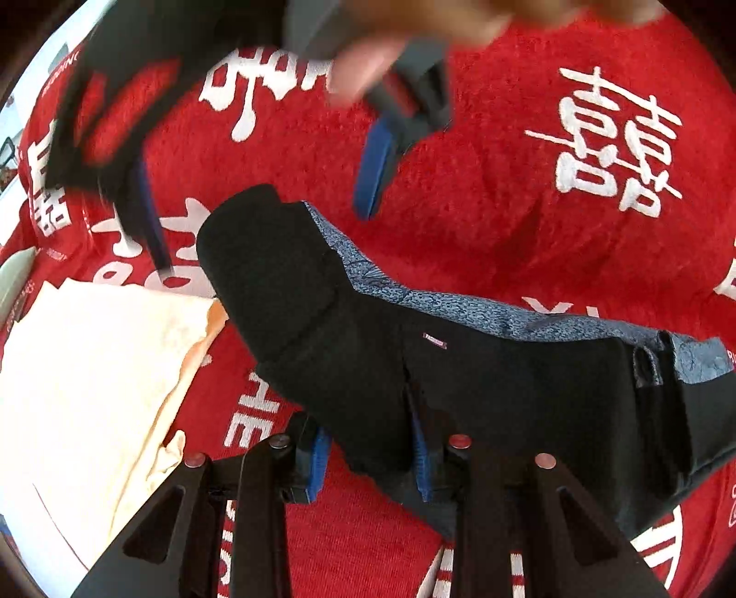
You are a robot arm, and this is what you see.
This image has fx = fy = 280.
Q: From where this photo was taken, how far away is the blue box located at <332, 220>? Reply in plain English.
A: I don't see any blue box in this image.
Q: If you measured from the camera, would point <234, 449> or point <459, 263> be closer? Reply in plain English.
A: Point <234, 449>.
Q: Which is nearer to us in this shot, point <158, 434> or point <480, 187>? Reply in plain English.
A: point <158, 434>
